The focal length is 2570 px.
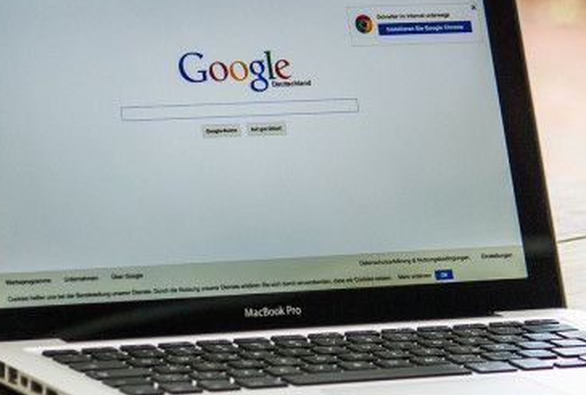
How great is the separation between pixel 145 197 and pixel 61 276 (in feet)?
0.33

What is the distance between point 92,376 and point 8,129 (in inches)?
11.5

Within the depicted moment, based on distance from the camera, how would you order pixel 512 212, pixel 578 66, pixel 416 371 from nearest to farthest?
pixel 416 371 → pixel 512 212 → pixel 578 66

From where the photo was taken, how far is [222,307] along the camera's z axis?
6.43 feet

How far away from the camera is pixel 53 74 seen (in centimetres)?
199

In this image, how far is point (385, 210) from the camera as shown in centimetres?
205

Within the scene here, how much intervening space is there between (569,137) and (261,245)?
19.7ft

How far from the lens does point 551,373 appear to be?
178 cm

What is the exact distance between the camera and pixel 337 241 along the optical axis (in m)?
2.03

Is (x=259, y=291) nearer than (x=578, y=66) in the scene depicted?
Yes

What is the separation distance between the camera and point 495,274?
6.77ft

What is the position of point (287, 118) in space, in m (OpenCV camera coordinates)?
(0.00, -0.06, 2.06)

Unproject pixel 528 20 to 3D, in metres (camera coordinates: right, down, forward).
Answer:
(1.03, -0.78, 11.25)

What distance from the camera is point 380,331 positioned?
1.95 metres

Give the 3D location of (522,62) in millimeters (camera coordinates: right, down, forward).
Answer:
(192, -113, 2147)

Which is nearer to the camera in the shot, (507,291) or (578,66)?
(507,291)

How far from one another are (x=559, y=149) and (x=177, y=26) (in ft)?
18.8

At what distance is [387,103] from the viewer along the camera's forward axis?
208 centimetres

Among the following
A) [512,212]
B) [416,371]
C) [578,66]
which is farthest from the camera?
[578,66]

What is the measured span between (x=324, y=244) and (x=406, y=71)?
168mm

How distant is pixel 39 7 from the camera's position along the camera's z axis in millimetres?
2011

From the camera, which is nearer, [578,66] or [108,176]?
[108,176]

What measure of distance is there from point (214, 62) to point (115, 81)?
0.09 meters
